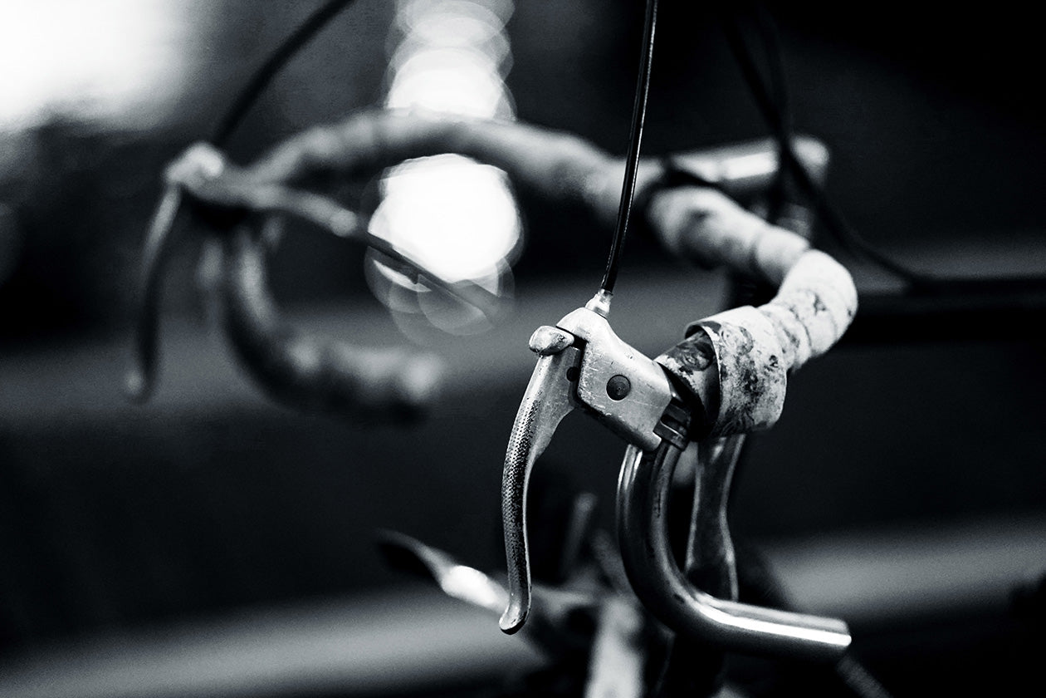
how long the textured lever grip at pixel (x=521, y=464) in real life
3.7 inches.

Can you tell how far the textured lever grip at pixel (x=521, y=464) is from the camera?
18.0 inches.

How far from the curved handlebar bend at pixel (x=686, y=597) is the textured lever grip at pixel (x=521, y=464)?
3.4 inches.

